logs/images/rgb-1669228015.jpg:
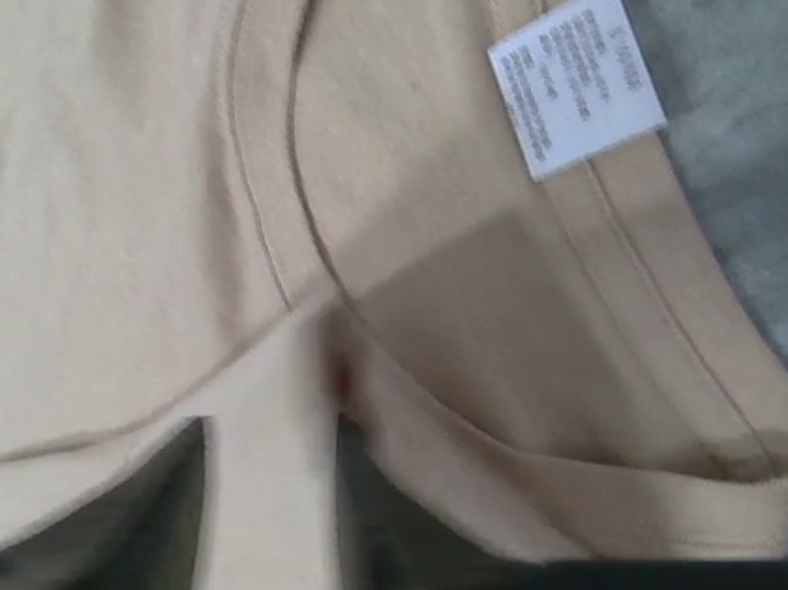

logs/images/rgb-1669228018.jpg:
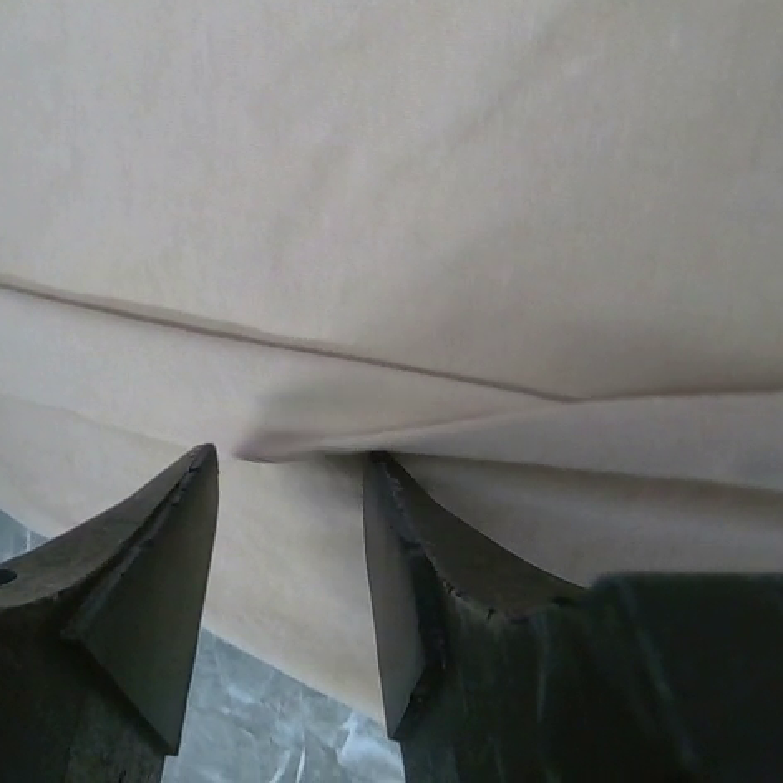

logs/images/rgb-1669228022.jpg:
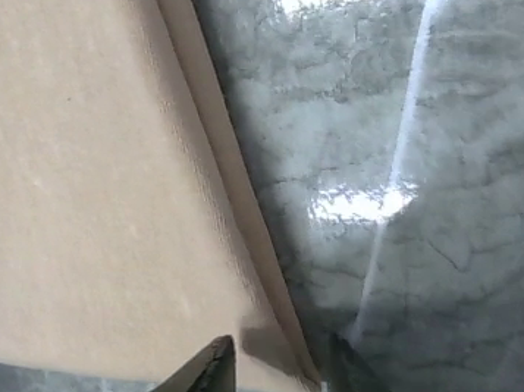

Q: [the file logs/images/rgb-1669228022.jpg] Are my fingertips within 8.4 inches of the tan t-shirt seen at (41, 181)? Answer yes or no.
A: Yes
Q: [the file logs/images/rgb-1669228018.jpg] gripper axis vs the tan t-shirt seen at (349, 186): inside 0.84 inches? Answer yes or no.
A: No
